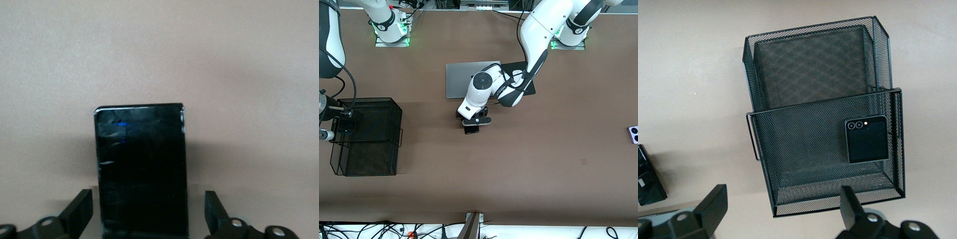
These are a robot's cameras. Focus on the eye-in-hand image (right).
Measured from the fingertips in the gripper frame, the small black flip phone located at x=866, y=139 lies 12.9 cm right, 0.7 cm up and 16.9 cm forward.
